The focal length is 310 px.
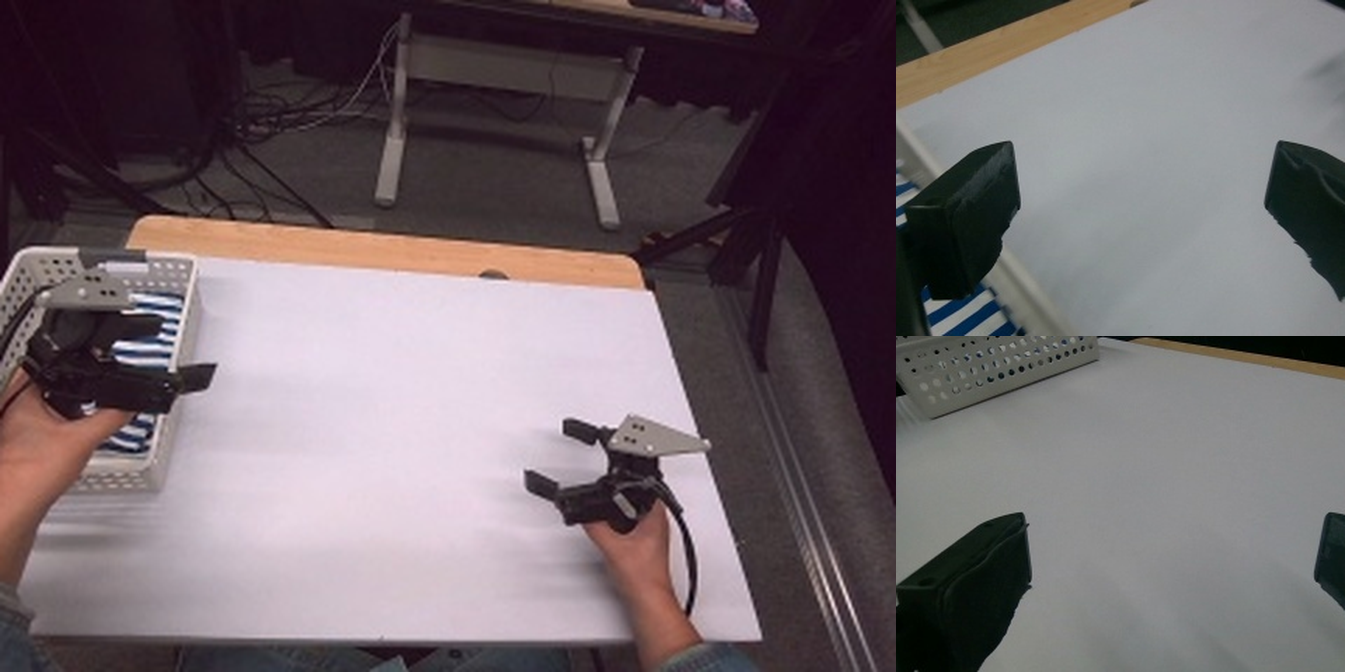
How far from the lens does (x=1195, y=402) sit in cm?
31.3

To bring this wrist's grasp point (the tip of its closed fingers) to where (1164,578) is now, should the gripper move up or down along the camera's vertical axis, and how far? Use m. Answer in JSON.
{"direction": "down", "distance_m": 0.031}

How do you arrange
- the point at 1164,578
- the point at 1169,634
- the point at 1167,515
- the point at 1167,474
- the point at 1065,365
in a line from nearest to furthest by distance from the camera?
the point at 1169,634 → the point at 1164,578 → the point at 1167,515 → the point at 1167,474 → the point at 1065,365

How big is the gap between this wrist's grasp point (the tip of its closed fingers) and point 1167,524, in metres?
0.07

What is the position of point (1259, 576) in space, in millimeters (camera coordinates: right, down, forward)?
(67, 35, 142)

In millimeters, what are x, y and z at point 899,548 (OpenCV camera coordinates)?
(-142, 29, 208)

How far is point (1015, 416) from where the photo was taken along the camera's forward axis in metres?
0.36

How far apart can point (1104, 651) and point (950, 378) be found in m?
0.40

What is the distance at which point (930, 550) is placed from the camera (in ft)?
0.66

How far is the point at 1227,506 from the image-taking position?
0.18 metres

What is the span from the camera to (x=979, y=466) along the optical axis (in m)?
0.28

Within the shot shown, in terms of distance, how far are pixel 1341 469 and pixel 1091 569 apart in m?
0.17

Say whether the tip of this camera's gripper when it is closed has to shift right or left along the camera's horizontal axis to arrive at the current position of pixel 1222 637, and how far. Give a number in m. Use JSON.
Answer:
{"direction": "right", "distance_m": 0.024}

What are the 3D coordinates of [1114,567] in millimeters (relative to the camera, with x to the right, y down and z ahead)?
(-3, 34, 164)

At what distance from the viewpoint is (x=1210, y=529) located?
6.72 inches

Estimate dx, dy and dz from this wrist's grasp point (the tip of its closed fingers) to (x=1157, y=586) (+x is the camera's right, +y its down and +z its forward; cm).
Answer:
(0.0, 3.4, 3.7)

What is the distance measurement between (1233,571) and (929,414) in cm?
40.3

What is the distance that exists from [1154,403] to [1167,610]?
24.5 cm

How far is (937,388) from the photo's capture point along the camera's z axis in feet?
1.28

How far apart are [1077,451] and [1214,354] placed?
0.33 meters

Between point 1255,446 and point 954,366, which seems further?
point 954,366

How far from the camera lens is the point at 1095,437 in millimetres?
285

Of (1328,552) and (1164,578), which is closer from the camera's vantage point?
(1328,552)

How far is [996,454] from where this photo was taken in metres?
0.29

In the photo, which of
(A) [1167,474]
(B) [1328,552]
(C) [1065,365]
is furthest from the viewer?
(C) [1065,365]

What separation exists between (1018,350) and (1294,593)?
437mm

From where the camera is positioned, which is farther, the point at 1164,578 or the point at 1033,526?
the point at 1033,526
